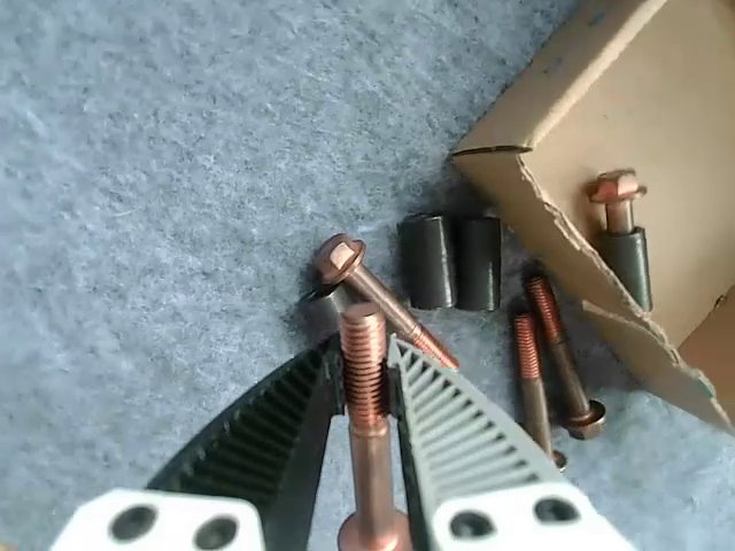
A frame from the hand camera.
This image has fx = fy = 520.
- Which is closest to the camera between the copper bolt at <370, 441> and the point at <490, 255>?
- I'd say the copper bolt at <370, 441>.
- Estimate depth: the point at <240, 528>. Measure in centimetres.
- I'd say 7.1 cm.
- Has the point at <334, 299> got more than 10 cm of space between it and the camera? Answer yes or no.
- yes
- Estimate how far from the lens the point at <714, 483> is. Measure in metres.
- I'd say 0.270 m.
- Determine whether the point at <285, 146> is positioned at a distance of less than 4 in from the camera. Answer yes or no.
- no
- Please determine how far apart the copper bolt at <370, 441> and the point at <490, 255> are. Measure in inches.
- Best guess: 3.8 in.
